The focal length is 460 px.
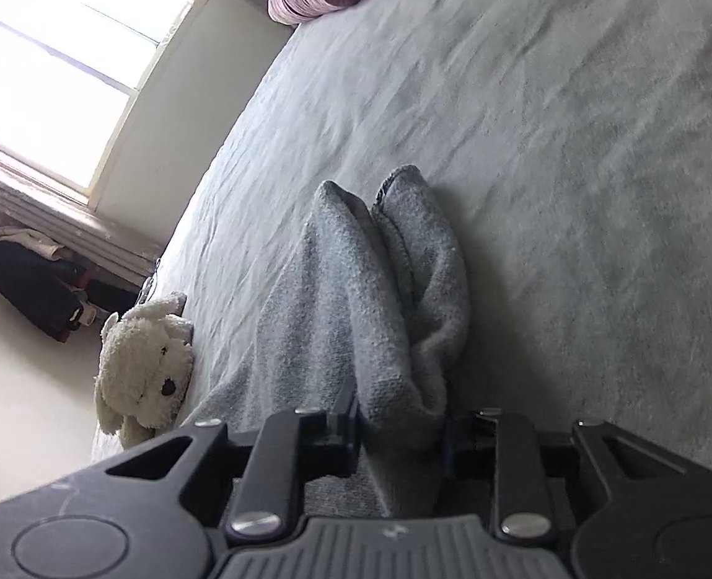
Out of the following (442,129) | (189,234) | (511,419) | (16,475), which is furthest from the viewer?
(16,475)

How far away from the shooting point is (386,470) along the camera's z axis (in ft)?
0.415

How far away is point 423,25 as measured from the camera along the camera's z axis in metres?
0.369

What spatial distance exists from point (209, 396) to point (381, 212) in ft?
0.623

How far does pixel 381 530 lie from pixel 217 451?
4.2 centimetres

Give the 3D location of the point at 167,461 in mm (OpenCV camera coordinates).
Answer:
(-37, 33, 80)

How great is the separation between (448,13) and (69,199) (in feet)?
8.851

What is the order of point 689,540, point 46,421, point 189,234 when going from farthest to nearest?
point 46,421, point 189,234, point 689,540

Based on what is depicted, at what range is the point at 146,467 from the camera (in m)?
0.076

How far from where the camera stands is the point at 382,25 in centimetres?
48.5

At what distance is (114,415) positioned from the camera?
525 mm

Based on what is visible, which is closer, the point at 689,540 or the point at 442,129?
the point at 689,540

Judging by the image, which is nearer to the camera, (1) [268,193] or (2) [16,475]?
(1) [268,193]

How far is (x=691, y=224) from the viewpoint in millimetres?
110

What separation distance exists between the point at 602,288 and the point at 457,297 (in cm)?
5.4

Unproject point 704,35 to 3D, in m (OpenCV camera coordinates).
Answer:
(0.136, -0.101, 0.122)

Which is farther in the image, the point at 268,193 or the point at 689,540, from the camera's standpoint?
the point at 268,193

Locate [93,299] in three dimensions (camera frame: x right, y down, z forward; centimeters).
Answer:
(-157.4, 6.4, 244.9)

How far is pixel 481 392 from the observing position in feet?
0.512

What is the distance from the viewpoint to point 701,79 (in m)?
0.120

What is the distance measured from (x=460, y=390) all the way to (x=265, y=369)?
0.106 meters

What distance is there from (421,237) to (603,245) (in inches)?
2.98

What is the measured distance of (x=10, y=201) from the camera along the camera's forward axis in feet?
6.771
